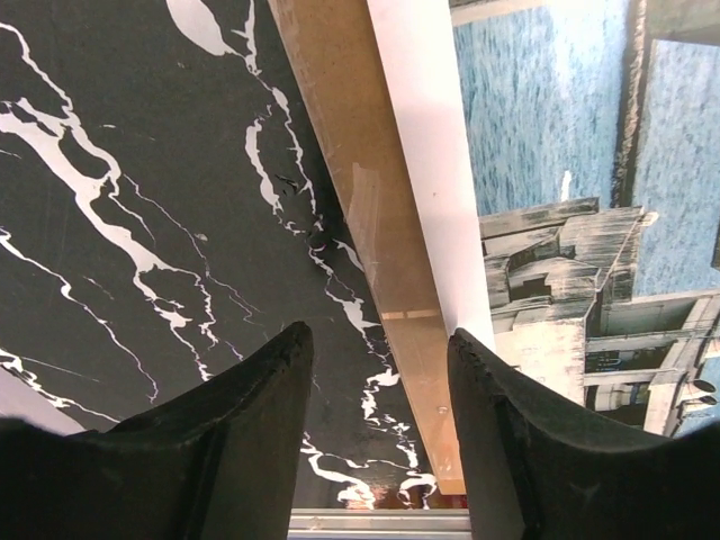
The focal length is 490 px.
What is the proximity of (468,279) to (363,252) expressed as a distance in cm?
3.1

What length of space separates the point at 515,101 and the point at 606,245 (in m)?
0.049

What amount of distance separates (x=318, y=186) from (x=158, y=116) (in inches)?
1.62

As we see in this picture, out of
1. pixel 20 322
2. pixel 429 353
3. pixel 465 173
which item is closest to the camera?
pixel 465 173

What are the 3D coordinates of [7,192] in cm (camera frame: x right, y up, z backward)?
(-9.9, 2.2, -14.1)

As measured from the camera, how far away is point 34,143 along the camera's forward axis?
0.419 feet

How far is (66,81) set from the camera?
11.4 cm

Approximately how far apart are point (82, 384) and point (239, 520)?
0.172 meters

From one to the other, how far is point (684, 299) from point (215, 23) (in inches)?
5.55

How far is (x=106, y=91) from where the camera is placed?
115 mm

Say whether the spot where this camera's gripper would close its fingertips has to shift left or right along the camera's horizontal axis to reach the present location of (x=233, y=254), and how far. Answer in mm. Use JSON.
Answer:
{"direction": "left", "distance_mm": 44}

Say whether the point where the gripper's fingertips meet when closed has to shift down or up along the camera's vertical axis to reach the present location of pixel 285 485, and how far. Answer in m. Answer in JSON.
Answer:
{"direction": "down", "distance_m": 0.030}

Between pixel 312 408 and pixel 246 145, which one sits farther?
pixel 312 408

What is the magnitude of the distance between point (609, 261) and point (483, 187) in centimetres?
4.3

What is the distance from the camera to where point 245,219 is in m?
0.138

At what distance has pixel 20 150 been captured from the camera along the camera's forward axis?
0.130m

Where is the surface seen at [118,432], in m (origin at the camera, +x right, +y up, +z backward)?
(-0.035, -0.023, -0.071)

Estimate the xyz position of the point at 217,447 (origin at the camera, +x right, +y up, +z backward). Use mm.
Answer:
(-20, -25, -68)

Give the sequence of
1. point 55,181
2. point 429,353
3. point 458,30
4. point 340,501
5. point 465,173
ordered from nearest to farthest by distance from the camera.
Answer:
point 458,30, point 465,173, point 55,181, point 429,353, point 340,501

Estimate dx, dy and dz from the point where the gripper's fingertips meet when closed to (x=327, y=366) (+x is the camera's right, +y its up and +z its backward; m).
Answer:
(-0.018, -0.017, -0.037)

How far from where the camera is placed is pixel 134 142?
0.124 meters

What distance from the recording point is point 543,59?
0.308 ft

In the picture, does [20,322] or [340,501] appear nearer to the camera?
[20,322]

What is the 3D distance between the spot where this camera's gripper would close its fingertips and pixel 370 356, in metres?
0.032

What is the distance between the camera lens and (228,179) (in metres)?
0.129

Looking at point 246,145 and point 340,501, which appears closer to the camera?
point 246,145

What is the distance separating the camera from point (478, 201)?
0.119m
